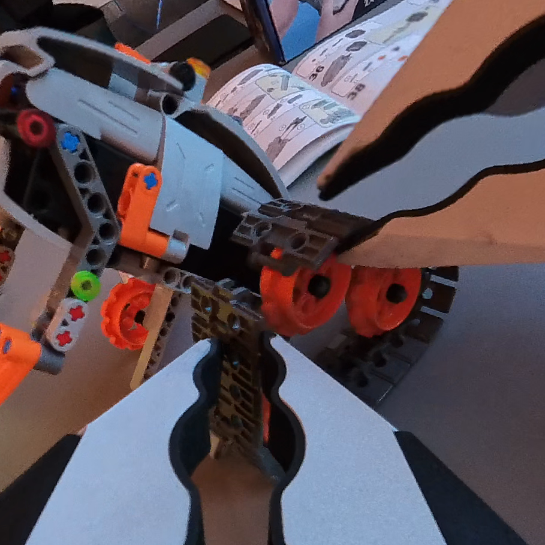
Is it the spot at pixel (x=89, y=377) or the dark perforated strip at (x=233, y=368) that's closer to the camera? the dark perforated strip at (x=233, y=368)
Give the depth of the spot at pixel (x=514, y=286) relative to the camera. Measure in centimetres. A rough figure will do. ~22 centimetres
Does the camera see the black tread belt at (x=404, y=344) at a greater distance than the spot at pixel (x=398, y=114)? yes
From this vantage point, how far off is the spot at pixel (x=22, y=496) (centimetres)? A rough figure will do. ~7 centimetres
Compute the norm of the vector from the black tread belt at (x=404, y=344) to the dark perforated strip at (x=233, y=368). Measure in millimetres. ~83 millimetres
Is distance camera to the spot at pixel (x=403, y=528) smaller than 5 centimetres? no
